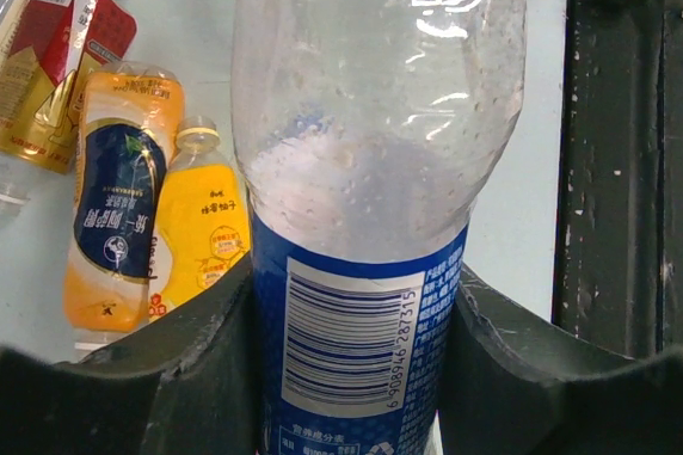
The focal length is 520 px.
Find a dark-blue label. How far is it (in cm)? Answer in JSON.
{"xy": [352, 315], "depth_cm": 8.3}
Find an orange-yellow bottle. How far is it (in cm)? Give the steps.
Location: (131, 115)
Opposite edges: (76, 203), (155, 212)
Size in the image = √((155 − 76)² + (212 − 203)²) = 80 px
Real size ≈ 5.0 cm
Depth = focal length × real size / size in the image = 520 × 5.0 / 80 = 32.5 cm
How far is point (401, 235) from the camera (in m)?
0.08
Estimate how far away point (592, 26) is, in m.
0.38
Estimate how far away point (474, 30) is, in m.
0.07
